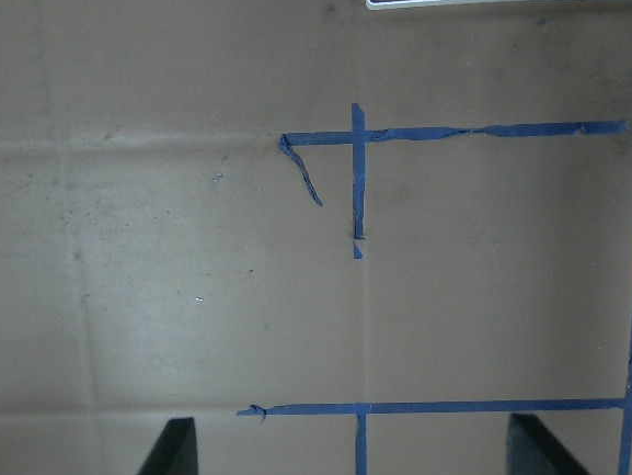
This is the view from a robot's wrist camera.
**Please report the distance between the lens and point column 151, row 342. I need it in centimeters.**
about 45.5 centimeters

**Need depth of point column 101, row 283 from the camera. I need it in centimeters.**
about 44.6 centimeters

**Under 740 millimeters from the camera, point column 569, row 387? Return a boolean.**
true

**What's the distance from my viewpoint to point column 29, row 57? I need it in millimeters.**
about 413 millimeters

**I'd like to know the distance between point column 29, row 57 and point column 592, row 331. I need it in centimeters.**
about 52.7 centimeters

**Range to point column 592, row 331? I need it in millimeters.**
about 445 millimeters

